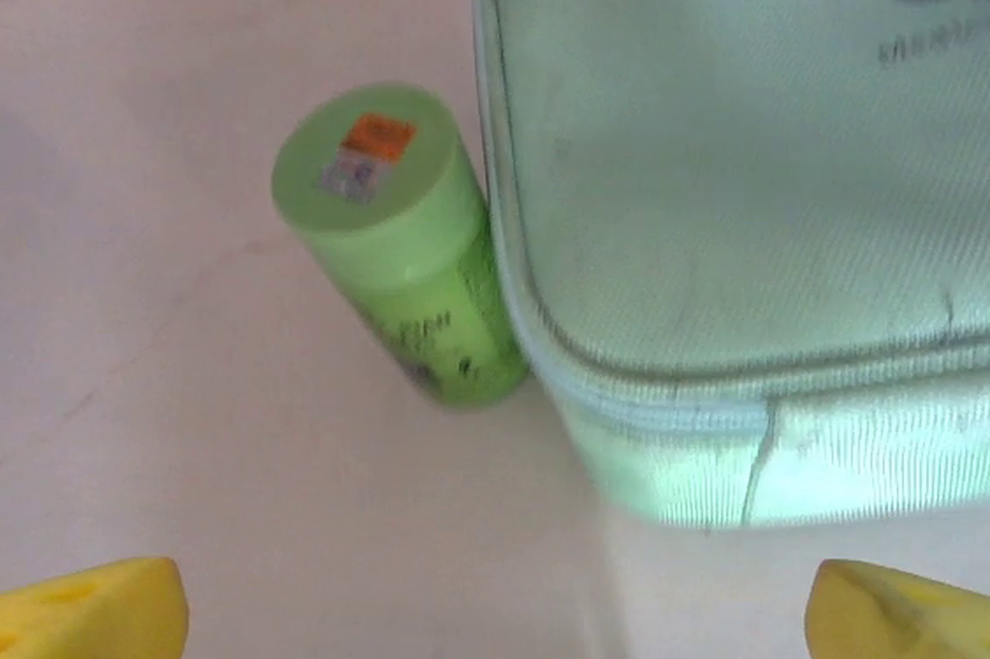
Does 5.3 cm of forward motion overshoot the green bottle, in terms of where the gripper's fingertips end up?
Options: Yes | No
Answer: No
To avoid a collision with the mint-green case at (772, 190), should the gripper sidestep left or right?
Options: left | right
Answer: left
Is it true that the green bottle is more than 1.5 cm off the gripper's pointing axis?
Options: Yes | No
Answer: Yes
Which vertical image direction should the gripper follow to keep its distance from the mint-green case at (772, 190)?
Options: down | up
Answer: down
